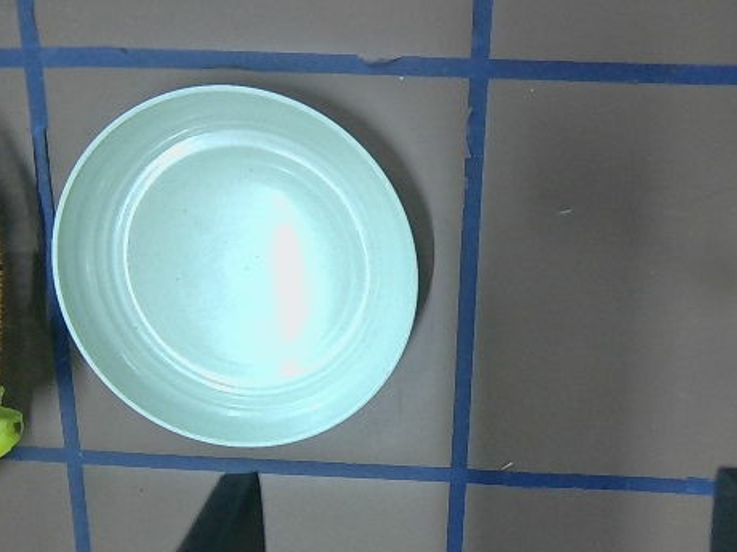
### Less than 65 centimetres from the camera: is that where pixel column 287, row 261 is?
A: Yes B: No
A

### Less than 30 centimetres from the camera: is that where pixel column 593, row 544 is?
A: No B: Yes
A

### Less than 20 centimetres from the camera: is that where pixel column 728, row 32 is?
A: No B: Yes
A

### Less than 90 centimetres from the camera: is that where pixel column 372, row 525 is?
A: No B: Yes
B

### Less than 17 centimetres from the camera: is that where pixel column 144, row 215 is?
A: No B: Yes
A

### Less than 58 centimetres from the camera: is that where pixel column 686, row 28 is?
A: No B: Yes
B

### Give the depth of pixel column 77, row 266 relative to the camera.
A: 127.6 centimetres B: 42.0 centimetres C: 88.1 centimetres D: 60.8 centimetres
B

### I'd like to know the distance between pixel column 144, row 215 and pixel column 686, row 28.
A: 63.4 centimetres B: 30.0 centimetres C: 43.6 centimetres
B

